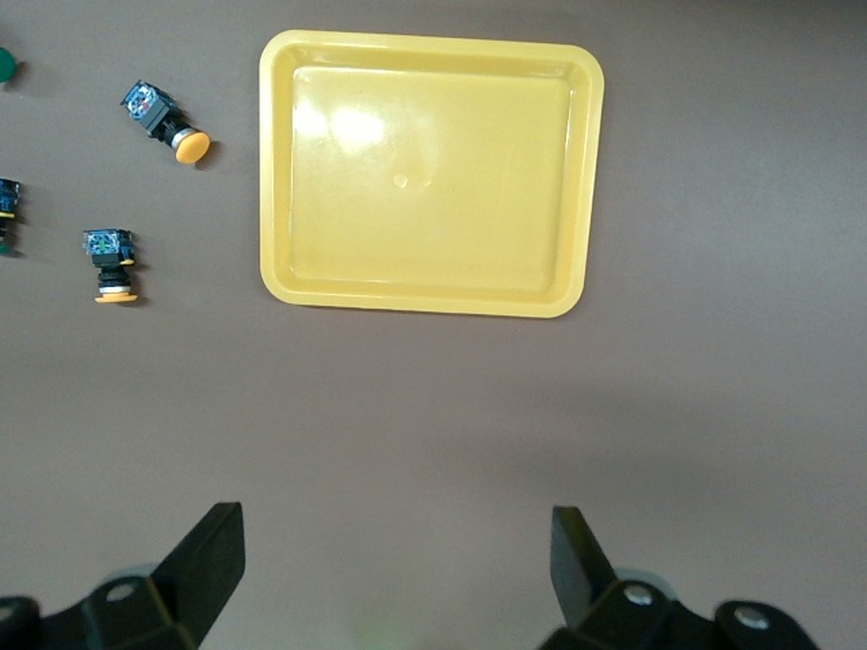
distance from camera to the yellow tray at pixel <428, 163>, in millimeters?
548 mm.
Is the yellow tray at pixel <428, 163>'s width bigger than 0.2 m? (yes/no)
yes
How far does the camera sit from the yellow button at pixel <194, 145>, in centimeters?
Roughly 52.3 cm.
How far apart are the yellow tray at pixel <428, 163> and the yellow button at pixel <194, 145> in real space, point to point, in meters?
Roughly 0.236 m.
